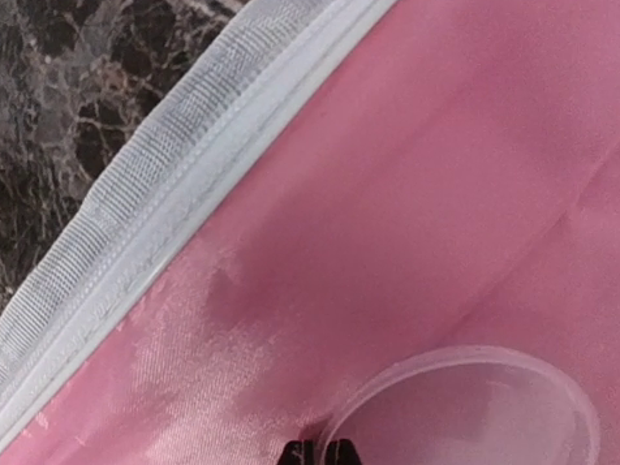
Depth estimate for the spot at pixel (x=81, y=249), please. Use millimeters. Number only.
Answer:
99
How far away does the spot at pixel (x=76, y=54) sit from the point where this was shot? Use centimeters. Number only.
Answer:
9.7
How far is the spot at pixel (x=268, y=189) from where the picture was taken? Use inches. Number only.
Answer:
3.3
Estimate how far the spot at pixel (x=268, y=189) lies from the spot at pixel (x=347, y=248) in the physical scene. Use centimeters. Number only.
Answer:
1.9
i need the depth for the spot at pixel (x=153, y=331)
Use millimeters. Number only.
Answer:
88
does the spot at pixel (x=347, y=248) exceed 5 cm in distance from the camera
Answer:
Yes.
